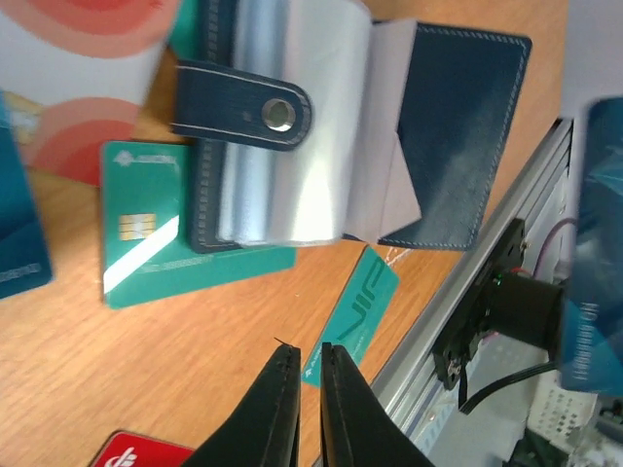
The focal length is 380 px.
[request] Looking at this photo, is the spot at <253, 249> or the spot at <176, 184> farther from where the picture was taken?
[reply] the spot at <253, 249>
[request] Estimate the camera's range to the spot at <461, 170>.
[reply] 184 millimeters
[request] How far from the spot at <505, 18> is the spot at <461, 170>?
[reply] 197 millimeters
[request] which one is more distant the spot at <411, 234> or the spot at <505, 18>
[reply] the spot at <505, 18>
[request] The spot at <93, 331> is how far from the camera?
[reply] 122 millimeters
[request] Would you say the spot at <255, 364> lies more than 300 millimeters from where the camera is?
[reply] nope
